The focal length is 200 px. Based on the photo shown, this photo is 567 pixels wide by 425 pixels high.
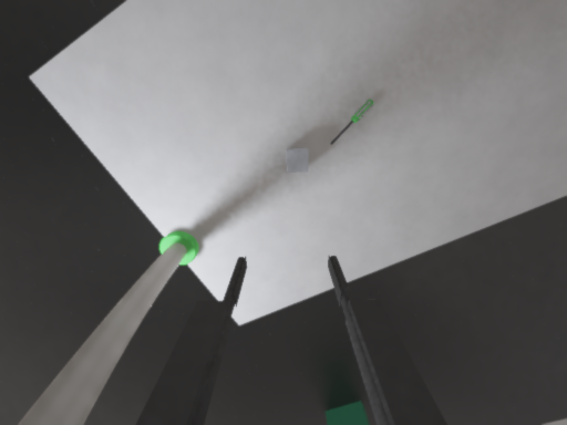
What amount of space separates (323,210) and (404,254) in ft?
0.853

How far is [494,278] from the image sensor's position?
1.646m

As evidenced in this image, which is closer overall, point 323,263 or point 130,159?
point 130,159

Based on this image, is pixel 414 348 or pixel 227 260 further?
pixel 414 348

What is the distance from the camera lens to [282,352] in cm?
195.3

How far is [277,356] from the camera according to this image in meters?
1.977

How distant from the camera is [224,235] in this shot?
20.13 inches

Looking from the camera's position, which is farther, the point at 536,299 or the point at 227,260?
the point at 536,299

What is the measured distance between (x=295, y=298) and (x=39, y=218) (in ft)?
6.254

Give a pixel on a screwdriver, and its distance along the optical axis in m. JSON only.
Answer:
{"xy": [357, 116], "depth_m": 0.398}

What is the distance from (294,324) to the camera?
1.814 m

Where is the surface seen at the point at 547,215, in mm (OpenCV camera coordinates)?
(1885, 20, 1437)

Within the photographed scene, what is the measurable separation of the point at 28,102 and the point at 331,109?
1.733m

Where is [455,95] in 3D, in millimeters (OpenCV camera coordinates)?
(343, -233, 401)

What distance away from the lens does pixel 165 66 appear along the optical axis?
376 millimetres

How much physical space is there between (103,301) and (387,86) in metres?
2.351

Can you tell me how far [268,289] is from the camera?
0.580 m

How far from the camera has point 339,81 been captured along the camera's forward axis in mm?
389

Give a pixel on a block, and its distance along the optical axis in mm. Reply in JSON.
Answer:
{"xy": [297, 159], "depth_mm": 401}
